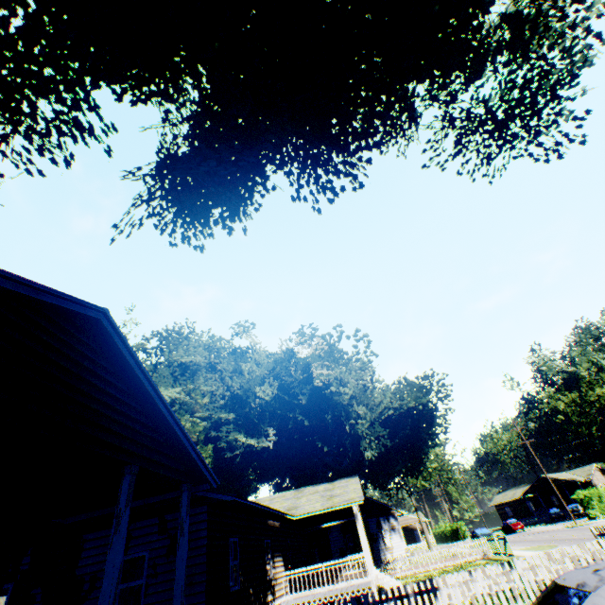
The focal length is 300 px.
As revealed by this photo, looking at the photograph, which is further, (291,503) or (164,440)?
(291,503)

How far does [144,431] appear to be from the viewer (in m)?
7.09

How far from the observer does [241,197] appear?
42.0ft

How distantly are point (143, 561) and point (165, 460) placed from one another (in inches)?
692

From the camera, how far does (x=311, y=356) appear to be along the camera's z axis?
97.9 feet

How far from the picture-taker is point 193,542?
10.4 metres

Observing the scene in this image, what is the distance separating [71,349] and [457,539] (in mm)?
79725

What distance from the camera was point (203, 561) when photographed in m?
10.1

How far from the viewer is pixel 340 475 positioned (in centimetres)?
2933

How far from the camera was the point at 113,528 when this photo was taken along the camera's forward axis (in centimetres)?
575

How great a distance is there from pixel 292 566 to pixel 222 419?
12811 millimetres

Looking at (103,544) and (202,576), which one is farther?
(103,544)

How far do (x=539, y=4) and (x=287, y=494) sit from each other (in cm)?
3066

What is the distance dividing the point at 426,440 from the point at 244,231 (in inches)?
972

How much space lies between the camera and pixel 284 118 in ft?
41.9

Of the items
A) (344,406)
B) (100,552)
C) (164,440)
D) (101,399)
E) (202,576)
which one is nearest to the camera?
(101,399)

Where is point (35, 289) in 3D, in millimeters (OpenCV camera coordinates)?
(-4086, -195, 4629)

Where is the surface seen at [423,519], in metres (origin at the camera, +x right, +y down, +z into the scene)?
(27.14, 48.86, 68.12)

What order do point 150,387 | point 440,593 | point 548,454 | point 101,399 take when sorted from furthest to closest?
point 548,454 > point 440,593 > point 150,387 > point 101,399

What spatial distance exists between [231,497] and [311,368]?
1840 centimetres

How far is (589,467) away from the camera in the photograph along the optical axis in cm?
5822

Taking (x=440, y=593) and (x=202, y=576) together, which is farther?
(x=202, y=576)

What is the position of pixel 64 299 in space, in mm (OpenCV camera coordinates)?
(-4010, -56, 5102)
